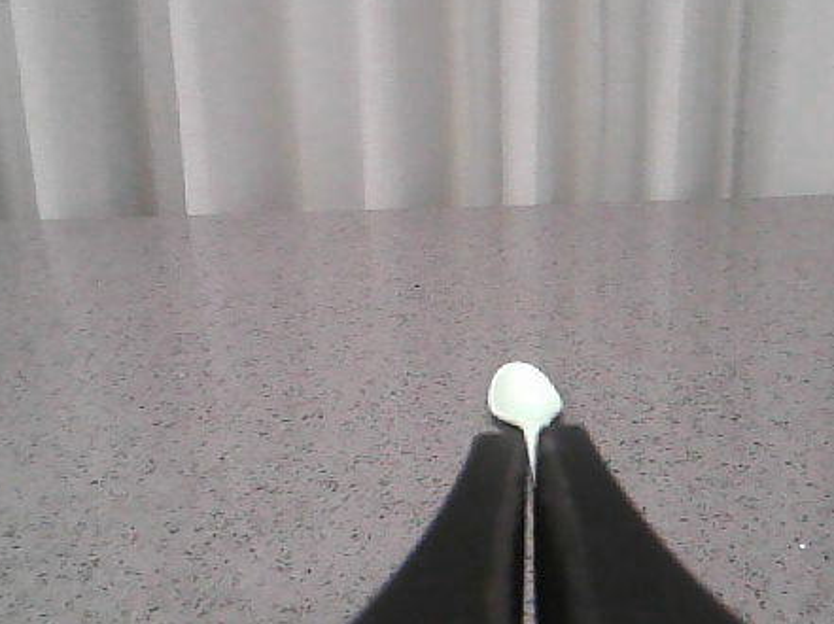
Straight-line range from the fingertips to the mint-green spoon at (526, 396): 11.8 inches.
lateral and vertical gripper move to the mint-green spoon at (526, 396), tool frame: Right by 0.2 inches / down by 5.6 inches.
